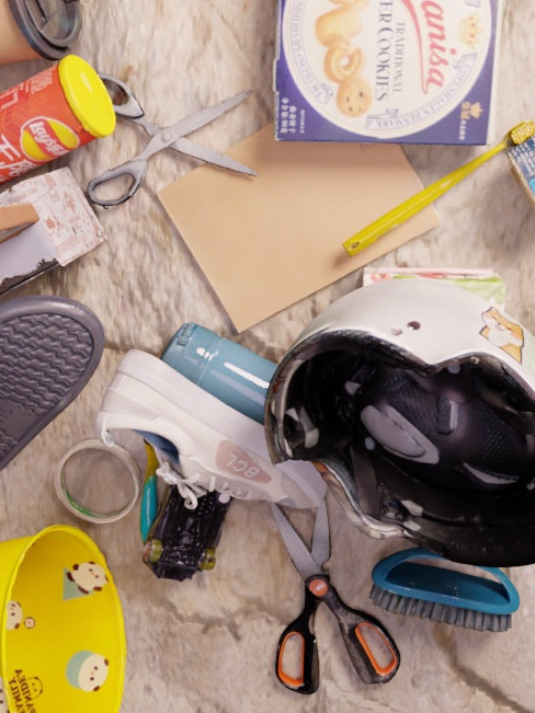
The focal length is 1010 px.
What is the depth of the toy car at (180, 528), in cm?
97.7
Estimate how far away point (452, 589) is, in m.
0.939
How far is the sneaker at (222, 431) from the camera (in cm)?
89.3
